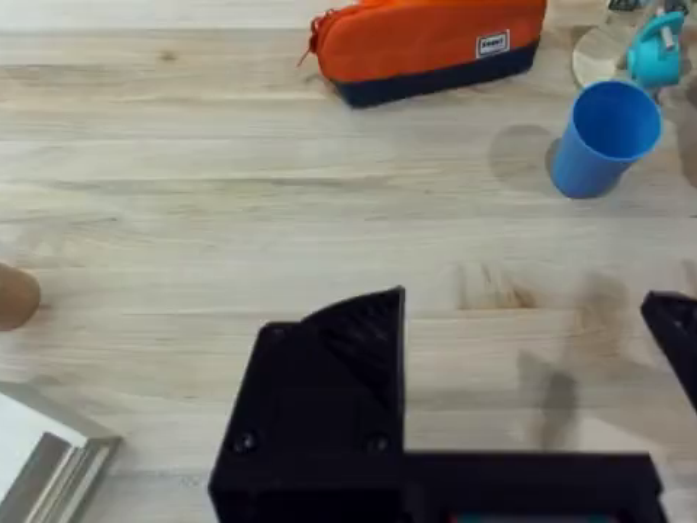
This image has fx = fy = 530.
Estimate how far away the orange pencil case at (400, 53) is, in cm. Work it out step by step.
Real size ~ 22.8 cm
Edge pixels: (315, 53), (535, 53)
Size in the image = 535 - 315 = 220 px
Distance from the camera = focal length * real size / size in the image = 530 * 22.8 / 220 = 54.9 cm
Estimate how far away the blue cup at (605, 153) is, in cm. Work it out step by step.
Real size ~ 10.6 cm
Edge pixels: (591, 196), (628, 83)
Size in the image = sqrt((628 - 591)**2 + (196 - 83)**2) = 119 px
Distance from the camera = focal length * real size / size in the image = 530 * 10.6 / 119 = 47.2 cm
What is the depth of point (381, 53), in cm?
50.8
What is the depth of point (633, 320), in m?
0.50
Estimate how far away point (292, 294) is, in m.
0.51
